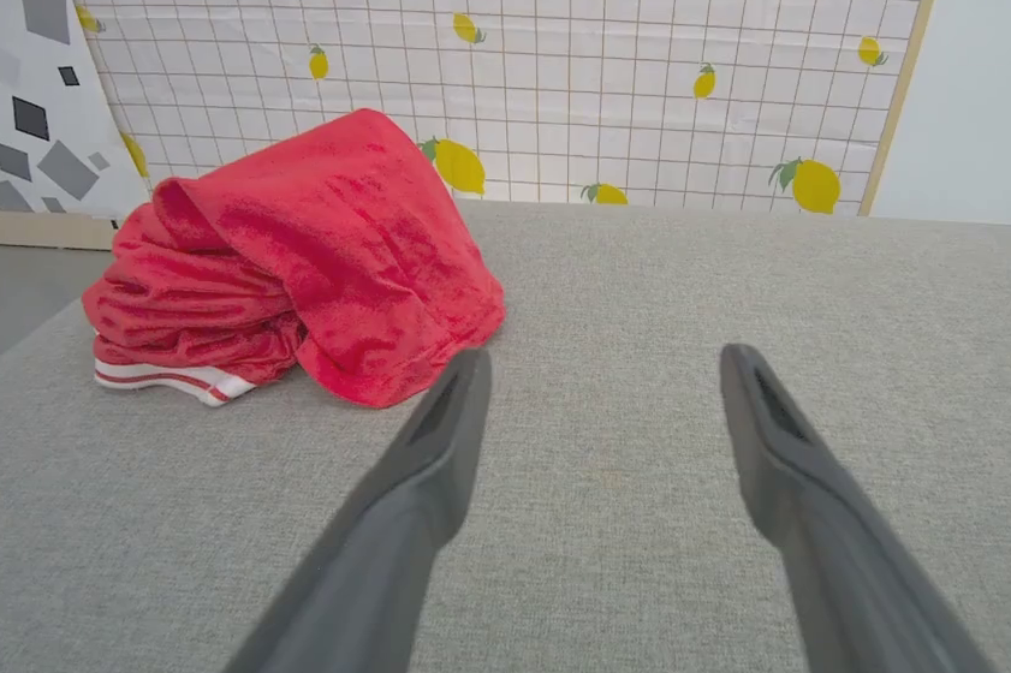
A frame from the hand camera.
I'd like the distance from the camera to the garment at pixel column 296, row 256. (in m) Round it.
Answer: 0.24m
